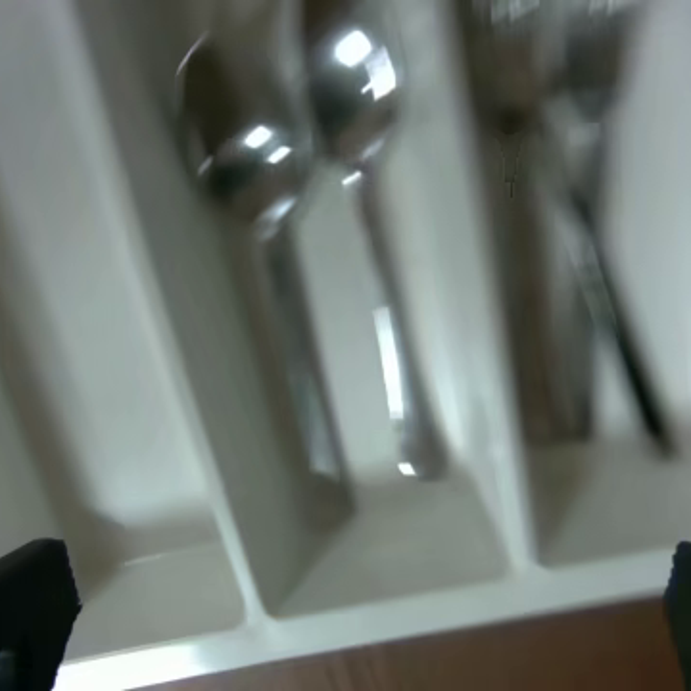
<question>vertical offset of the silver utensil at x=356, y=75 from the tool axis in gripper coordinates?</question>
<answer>6.6cm up</answer>
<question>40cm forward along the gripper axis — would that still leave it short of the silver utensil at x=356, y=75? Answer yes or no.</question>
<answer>no</answer>
